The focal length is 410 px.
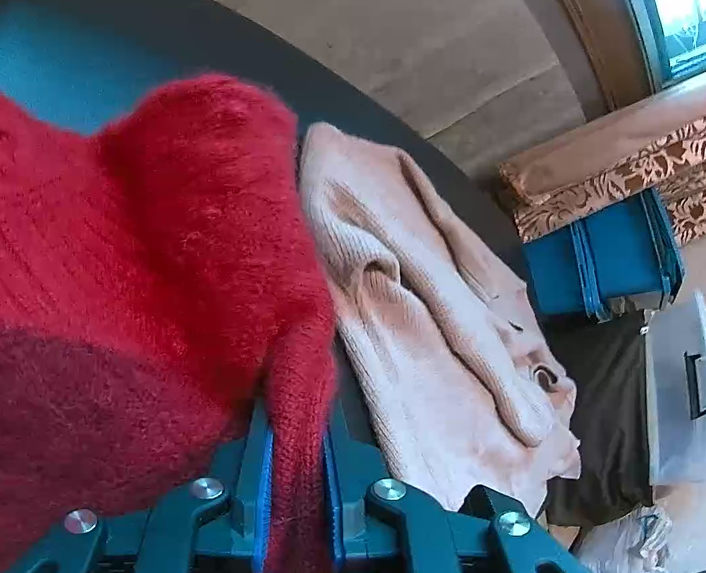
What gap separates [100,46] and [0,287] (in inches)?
7.25

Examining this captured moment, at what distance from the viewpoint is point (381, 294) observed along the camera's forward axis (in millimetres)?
287

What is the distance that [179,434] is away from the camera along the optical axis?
0.123 m

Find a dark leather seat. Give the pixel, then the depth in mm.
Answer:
(59, 35), 169 mm

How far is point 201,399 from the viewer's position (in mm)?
130

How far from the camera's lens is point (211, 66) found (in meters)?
0.261

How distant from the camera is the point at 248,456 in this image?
0.293ft

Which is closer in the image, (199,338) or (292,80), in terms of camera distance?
(199,338)

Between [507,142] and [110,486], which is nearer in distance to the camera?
[110,486]

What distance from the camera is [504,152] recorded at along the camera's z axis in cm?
74.5

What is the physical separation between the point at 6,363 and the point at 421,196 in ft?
1.213

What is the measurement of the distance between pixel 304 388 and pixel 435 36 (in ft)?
1.902

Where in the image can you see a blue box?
(598, 260)

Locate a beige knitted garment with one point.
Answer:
[431, 301]

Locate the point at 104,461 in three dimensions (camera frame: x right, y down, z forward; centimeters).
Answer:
(-8.1, 5.9, 11.0)

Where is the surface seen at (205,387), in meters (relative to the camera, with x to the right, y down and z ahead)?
(-0.050, 0.035, 0.132)

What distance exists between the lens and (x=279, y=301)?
0.131 meters

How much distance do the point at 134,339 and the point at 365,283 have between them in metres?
0.178

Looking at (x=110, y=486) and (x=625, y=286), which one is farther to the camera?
(x=625, y=286)

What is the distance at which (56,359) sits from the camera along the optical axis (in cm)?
10.5

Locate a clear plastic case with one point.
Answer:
[685,387]
